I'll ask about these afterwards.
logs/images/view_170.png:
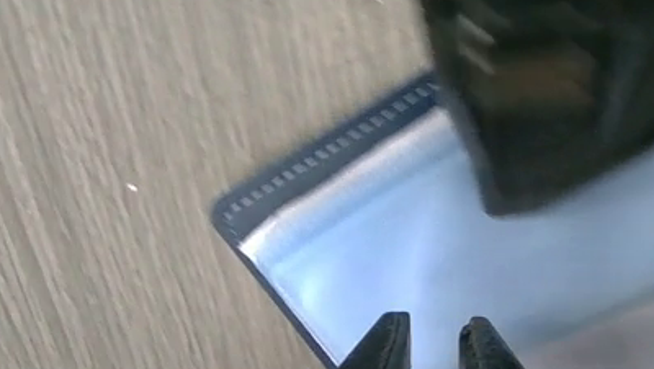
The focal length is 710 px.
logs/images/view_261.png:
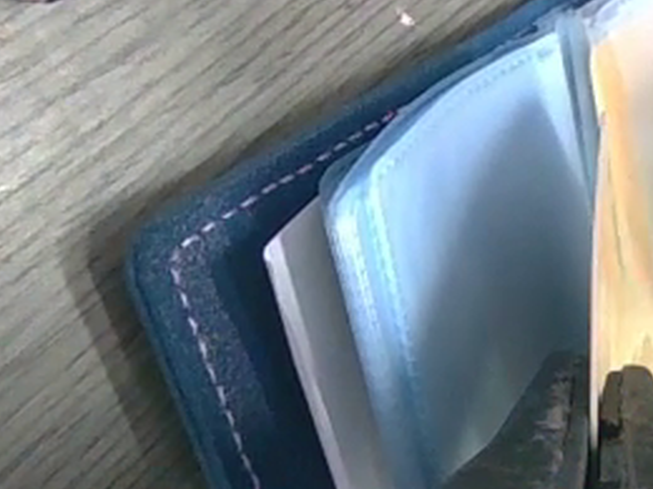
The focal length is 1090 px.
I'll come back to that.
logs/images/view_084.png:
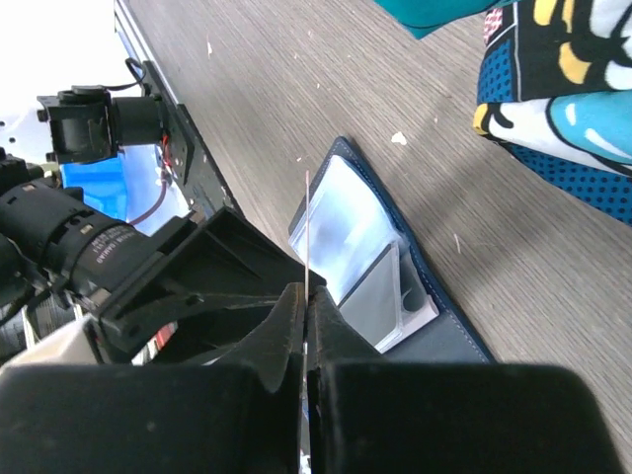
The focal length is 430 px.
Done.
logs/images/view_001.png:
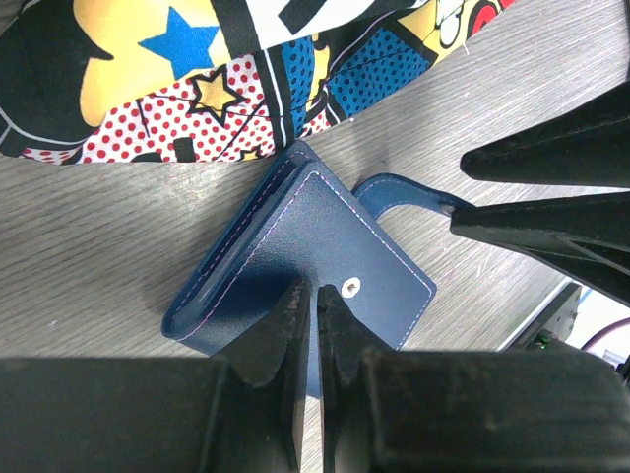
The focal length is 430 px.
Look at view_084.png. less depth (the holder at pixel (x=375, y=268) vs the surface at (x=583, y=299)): The surface at (x=583, y=299).
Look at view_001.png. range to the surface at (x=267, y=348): 9 cm.
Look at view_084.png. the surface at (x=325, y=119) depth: 28 cm.
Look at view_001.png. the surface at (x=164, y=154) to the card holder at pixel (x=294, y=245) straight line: 5 cm.
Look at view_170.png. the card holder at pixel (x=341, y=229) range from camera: 16 cm.
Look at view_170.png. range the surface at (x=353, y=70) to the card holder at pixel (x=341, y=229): 4 cm.
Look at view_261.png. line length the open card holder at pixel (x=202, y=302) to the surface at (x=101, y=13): 3 cm.
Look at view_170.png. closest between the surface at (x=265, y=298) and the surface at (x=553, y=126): The surface at (x=553, y=126).
